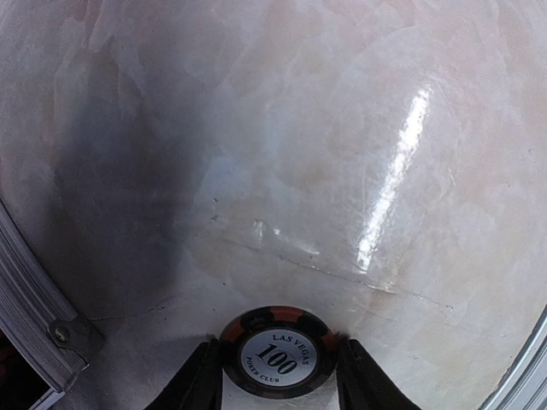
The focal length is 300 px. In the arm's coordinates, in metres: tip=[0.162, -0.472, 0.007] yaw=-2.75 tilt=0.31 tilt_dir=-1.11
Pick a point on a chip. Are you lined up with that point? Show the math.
Chip: at (278, 348)
Where the gripper would land: (278, 354)
Error right in the picture ≈ 0.000 m
Error up in the picture ≈ 0.004 m
Picture right, in the arm's axes = (cos(yaw), sin(yaw)) = (cos(-2.75), sin(-2.75)) = (-0.924, -0.382)
Picture up, in the arm's axes = (-sin(yaw), cos(yaw)) = (0.382, -0.924)
Move = error right × picture right + error up × picture up = 0.000 × (-0.924, -0.382) + 0.004 × (0.382, -0.924) = (0.002, -0.004) m
New position = tip + move = (0.162, -0.472) + (0.002, -0.004) = (0.164, -0.476) m
Distance to move = √(0.002² + (-0.004)²) = 0.004 m
Lined up (within 0.02 m)? 0.004 < 0.02, so yes
